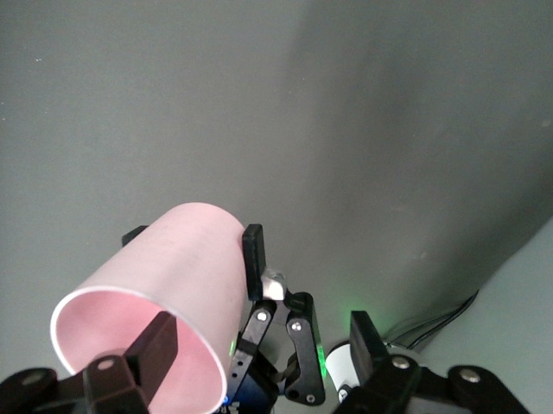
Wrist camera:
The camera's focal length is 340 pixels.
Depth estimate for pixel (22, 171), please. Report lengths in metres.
0.50 metres

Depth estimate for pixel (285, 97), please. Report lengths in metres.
0.49 metres

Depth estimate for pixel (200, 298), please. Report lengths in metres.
0.14 metres

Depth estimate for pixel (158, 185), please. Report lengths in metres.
0.54 metres

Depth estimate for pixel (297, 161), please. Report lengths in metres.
0.55 metres

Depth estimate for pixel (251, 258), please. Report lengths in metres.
0.19 metres

